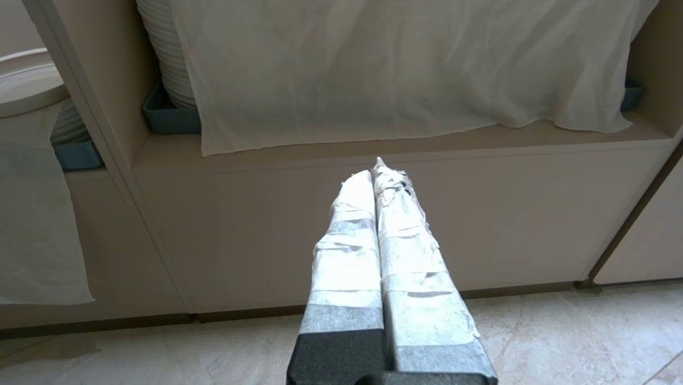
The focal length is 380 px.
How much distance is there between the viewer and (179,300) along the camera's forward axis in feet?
2.394

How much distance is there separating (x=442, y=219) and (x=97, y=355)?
724mm

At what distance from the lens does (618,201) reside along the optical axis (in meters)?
0.662

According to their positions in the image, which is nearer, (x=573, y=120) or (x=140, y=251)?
(x=573, y=120)

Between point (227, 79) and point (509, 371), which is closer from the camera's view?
point (227, 79)

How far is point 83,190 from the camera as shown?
546 millimetres

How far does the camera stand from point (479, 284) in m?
0.782

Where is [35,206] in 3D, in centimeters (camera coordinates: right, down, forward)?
(-43.2, 1.9, 53.4)

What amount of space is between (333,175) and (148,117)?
0.295 metres

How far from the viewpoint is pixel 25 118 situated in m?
0.490

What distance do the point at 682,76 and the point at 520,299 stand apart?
0.493m

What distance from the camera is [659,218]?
68.7 centimetres

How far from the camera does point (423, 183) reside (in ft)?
1.956

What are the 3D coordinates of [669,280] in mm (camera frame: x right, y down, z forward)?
(743, 199, 851)

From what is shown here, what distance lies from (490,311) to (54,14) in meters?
0.857

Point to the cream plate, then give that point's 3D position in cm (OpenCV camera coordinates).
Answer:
[9, 86], at (-48.7, -15.4, 55.7)

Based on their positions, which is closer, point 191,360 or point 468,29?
point 468,29

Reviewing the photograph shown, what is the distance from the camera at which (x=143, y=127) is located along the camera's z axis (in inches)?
22.79
